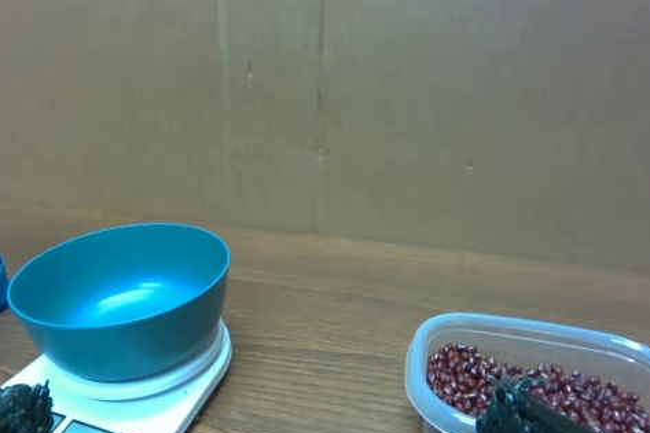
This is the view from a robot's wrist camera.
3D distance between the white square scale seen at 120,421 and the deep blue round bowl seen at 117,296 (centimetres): 13.8
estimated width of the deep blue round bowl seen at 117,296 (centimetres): 13.6
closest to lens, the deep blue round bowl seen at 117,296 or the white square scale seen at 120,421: white square scale
